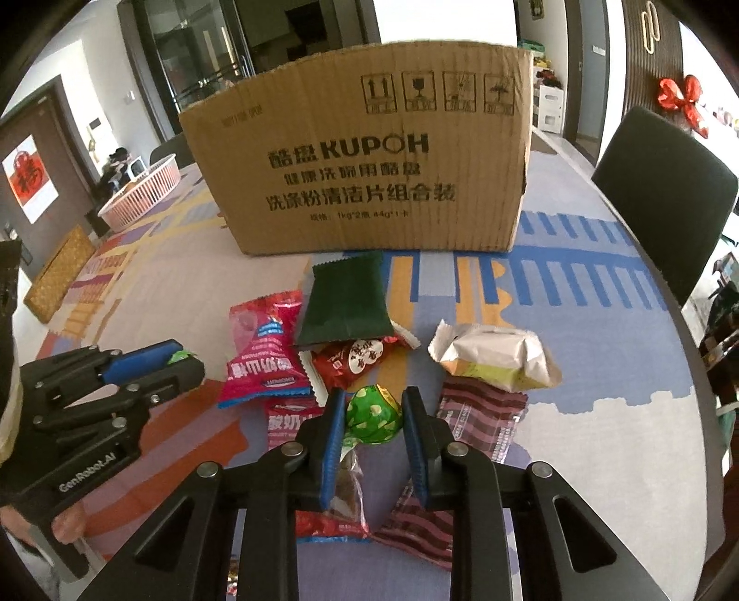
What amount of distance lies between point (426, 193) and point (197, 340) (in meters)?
0.20

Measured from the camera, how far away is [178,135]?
639mm

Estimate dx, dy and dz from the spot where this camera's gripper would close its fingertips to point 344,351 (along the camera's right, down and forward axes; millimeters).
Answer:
(-16, -20, 15)

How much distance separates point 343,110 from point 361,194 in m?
0.06

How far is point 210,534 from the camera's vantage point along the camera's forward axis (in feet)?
0.14

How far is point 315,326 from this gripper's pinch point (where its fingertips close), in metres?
0.05

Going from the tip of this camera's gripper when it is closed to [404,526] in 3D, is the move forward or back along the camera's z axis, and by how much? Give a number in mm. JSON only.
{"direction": "back", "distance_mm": 28}

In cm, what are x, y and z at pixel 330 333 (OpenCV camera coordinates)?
(-2.2, 0.8, 14.6)

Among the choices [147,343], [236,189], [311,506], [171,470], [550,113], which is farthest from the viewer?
[550,113]

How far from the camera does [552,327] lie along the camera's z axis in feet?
0.51

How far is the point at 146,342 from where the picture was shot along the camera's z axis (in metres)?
0.21

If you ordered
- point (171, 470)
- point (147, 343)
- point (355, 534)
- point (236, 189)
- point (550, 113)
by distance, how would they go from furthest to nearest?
point (550, 113)
point (147, 343)
point (236, 189)
point (171, 470)
point (355, 534)

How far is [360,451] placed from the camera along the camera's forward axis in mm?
132

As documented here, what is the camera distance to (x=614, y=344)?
13.7 centimetres

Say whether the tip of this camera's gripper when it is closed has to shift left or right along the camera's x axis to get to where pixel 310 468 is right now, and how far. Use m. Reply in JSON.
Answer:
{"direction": "left", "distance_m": 0.019}

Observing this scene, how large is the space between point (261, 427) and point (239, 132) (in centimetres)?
18.5

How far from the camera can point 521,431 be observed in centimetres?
12.4

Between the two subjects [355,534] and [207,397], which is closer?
[355,534]

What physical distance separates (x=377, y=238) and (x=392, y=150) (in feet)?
0.24

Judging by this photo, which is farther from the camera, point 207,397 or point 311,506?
point 207,397

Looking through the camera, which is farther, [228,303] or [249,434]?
[228,303]

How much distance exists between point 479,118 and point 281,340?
0.16 meters

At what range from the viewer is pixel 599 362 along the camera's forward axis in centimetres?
13.4

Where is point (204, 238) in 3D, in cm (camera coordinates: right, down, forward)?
(-20.6, -9.7, 29.4)

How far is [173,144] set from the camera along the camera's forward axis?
654mm

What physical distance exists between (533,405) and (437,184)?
5.49 inches

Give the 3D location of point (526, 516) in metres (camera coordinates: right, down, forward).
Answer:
(0.040, 0.052, 0.054)
